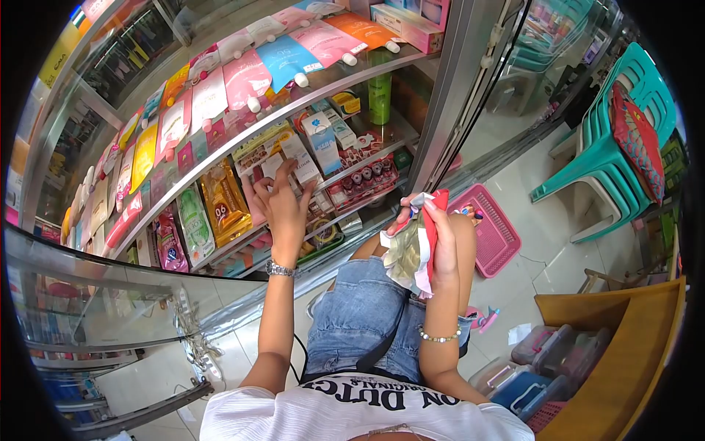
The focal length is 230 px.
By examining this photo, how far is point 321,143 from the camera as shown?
0.32m

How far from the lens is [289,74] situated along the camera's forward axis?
0.690ft

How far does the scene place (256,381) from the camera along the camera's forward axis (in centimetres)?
23.2

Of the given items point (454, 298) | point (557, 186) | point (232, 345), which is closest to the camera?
point (454, 298)

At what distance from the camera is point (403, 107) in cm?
44.6

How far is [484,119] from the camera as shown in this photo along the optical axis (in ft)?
2.34

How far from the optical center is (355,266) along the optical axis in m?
0.50

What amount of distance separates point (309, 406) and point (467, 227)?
35.8 centimetres

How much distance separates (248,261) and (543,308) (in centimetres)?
111.8

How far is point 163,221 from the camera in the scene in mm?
391

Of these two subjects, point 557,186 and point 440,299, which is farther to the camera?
point 557,186

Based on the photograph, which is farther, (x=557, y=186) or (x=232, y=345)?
(x=232, y=345)

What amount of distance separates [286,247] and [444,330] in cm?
27.4

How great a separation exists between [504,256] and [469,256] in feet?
1.66

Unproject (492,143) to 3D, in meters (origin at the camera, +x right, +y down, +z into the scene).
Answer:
(0.598, -0.342, 0.782)

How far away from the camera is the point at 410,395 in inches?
8.36

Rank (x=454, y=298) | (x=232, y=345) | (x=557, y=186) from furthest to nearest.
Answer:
(x=232, y=345)
(x=557, y=186)
(x=454, y=298)

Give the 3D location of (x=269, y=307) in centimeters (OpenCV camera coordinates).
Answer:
(-13.6, 13.7, 33.5)

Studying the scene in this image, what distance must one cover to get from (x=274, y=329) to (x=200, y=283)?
0.76 meters

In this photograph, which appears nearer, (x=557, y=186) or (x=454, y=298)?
(x=454, y=298)

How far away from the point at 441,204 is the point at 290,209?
0.21 meters

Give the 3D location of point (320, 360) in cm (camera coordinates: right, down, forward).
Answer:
(-6.1, 26.4, 37.5)

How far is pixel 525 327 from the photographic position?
0.66 meters
